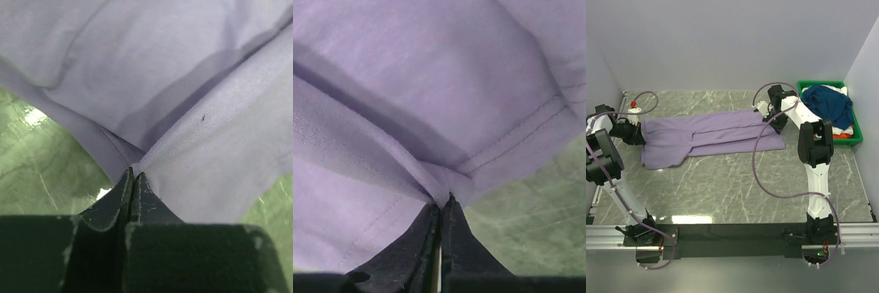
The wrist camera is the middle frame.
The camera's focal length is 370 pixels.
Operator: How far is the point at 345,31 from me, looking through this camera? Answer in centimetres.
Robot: 12 centimetres
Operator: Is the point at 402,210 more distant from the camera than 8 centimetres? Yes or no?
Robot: yes
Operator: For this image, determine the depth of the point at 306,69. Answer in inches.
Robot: 5 inches
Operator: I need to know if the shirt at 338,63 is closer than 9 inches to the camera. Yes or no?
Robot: yes
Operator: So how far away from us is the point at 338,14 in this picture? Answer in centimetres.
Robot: 12 centimetres
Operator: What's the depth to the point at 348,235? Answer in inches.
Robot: 7 inches
